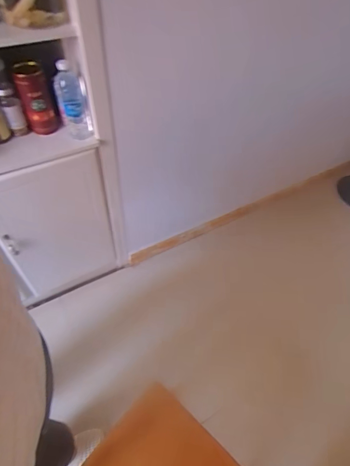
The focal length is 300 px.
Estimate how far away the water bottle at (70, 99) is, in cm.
88.6
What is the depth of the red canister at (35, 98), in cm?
89.5
